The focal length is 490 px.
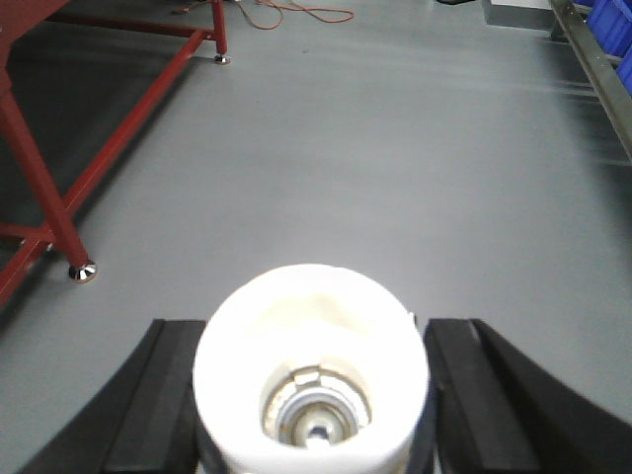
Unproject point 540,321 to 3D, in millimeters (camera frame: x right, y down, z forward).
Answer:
(638, 286, 1402)

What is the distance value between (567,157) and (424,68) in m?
0.789

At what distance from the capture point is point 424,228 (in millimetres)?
1629

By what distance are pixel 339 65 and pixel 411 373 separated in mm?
2360

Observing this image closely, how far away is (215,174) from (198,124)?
316mm

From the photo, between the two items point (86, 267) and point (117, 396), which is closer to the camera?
point (117, 396)

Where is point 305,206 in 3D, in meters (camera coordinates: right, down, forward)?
(-0.036, -0.048, 1.674)

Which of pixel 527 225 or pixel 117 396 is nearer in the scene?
pixel 117 396

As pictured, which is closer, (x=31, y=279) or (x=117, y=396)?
(x=117, y=396)

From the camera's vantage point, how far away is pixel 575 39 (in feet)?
6.464

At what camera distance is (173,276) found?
57.02 inches

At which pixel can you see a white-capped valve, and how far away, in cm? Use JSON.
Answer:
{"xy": [311, 386], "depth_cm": 11.5}

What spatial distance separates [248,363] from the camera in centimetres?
11.4

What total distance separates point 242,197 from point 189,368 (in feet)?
5.265

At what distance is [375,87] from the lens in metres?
2.217

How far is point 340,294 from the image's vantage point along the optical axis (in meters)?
0.121

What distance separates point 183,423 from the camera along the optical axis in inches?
3.96

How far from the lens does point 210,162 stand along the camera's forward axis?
1.817 metres
